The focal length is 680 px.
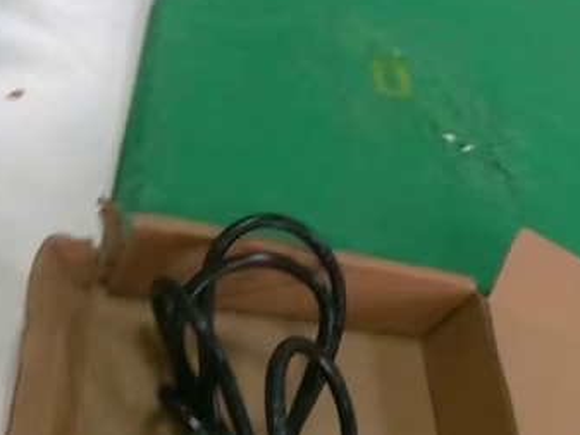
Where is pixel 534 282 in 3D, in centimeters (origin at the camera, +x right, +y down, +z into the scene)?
(13.5, 3.6, 36.4)

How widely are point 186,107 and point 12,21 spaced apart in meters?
0.105

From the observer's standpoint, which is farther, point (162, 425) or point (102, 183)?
point (102, 183)

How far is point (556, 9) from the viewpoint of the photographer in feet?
2.223

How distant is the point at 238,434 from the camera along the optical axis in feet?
0.847

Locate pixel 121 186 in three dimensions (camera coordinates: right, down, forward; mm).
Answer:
(-85, -16, 350)

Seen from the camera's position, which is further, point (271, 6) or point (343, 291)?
point (271, 6)

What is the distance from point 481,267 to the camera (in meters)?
0.423

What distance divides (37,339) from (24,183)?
110 millimetres

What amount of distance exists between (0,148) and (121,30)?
11.8 cm

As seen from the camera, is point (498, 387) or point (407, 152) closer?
point (498, 387)

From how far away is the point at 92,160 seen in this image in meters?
0.356

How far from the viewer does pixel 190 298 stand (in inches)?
10.42

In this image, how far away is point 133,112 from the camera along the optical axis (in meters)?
0.380

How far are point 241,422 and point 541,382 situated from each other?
0.535ft

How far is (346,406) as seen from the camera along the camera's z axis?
26.8cm

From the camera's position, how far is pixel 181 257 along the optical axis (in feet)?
0.954

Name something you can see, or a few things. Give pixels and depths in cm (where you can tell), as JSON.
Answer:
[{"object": "box", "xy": [458, 372], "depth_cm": 33.8}, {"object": "cord", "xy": [262, 372]}]
